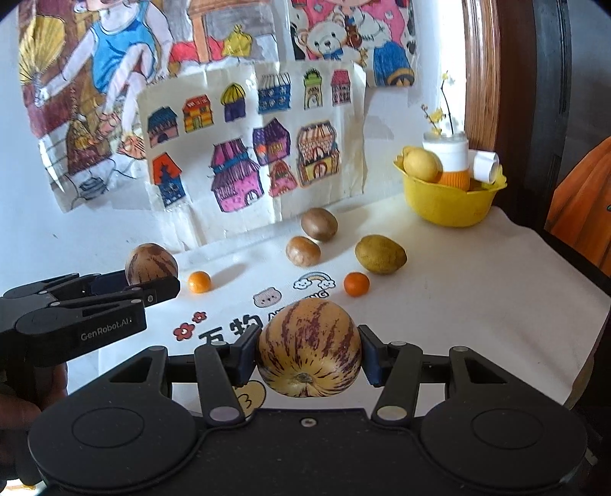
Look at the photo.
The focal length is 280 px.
Query: the white wall at (96, 237) vs the yellow bowl at (447, 204), which is further away
Result: The yellow bowl.
Query: need distance the yellow bowl at (447, 204) to the surface at (207, 133)
Report lengths in cm.
Result: 38.3 centimeters.
Query: The desk at (477, 275) is how far from the camera? Report lengths in cm.
Result: 37.5 centimeters.
Query: How far does the camera sit from the white cloth at (458, 286)? Report lengths in cm.
Result: 36.5 centimeters.
